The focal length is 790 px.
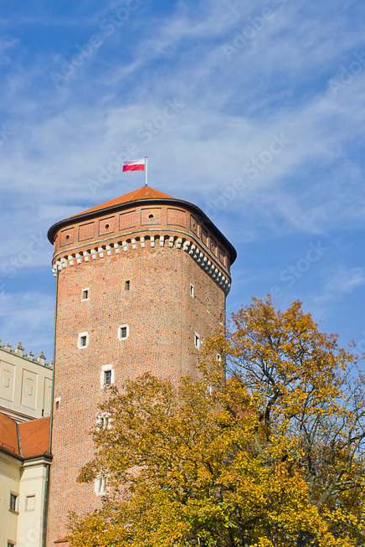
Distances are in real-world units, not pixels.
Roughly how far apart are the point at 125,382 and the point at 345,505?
50.2 ft

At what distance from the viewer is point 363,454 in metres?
24.1

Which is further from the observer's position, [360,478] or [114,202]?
[114,202]

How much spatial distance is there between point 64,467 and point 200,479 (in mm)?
17289

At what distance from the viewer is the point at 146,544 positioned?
21767 mm

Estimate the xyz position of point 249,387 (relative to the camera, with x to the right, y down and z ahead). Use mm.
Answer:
(2137, 3655, 25277)

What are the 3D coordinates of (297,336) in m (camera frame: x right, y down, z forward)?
(3.62, 1.97, 24.83)

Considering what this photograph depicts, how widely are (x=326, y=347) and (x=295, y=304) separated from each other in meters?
1.77

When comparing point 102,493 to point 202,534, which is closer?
point 202,534

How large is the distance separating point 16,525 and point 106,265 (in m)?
13.6

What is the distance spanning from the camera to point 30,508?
37787 mm

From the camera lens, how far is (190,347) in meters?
38.4

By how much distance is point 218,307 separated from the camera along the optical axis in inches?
1720

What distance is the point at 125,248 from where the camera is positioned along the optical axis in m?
40.6

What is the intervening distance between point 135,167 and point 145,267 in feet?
17.2

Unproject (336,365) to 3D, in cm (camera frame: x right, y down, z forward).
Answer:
(470, 282, 2415)

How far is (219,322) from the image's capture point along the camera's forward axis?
4330 cm

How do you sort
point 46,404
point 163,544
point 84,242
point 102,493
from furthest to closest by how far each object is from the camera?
point 46,404 > point 84,242 > point 102,493 > point 163,544

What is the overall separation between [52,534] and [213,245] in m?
17.8

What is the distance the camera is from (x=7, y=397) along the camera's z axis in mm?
52226

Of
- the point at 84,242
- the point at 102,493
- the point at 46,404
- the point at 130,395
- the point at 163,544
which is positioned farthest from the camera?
the point at 46,404

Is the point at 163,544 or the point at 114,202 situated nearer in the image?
the point at 163,544

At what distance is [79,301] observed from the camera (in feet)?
134
